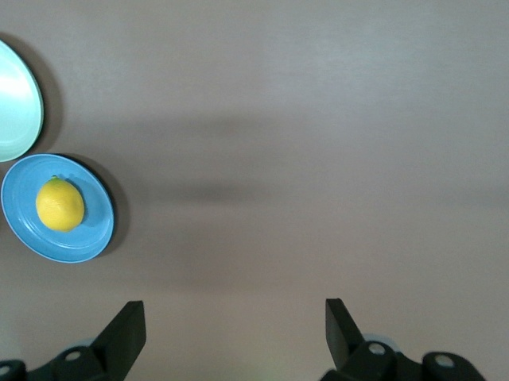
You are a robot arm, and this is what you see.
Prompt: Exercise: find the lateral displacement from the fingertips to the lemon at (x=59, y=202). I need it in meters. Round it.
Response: Left 0.29 m.

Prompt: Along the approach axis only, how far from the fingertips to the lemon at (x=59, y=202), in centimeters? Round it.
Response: About 31 cm.

